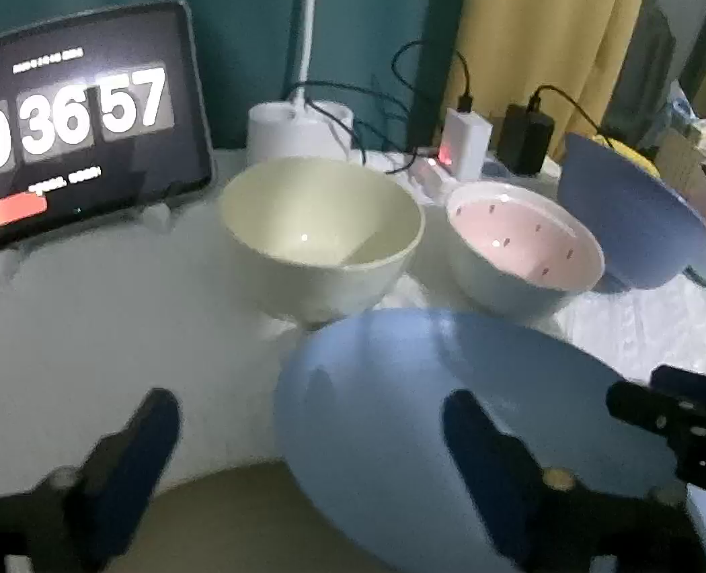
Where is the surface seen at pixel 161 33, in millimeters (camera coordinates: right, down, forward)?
(-150, -208, 264)

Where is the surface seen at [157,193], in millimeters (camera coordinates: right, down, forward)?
(-153, -74, 294)

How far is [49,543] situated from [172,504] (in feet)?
0.331

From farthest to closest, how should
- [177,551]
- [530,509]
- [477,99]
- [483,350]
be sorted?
[477,99]
[483,350]
[177,551]
[530,509]

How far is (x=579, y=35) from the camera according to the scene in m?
0.330

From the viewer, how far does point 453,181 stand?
1.204 feet

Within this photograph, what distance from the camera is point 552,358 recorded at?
0.746 ft

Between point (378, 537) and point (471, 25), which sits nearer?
point (378, 537)

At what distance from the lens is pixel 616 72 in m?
0.370

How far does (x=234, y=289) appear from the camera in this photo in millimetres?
259

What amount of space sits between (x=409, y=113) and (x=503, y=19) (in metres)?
0.145

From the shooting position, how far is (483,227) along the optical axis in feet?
1.021

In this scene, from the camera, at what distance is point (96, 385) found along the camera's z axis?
18.9cm

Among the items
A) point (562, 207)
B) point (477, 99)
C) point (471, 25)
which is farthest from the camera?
point (477, 99)

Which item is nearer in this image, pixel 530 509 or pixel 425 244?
pixel 530 509

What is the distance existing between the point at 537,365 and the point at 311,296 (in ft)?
0.461

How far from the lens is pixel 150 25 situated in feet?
0.840

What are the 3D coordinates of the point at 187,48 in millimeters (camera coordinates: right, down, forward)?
(-131, -198, 279)

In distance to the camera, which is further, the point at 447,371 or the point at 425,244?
the point at 425,244

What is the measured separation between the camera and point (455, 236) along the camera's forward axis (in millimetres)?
246

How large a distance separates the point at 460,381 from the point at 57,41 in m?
0.379

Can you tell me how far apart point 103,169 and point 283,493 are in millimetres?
264

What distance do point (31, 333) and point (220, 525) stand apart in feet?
0.570
